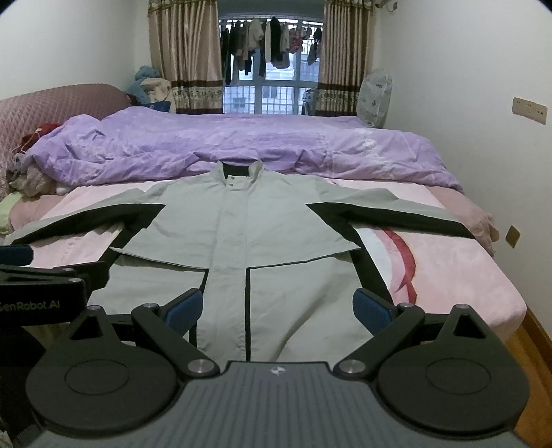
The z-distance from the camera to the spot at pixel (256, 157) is 864 millimetres.
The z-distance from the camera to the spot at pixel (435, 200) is 738 millimetres.
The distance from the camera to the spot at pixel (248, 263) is 446 millimetres.
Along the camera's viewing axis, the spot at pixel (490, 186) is 1108 millimetres out.
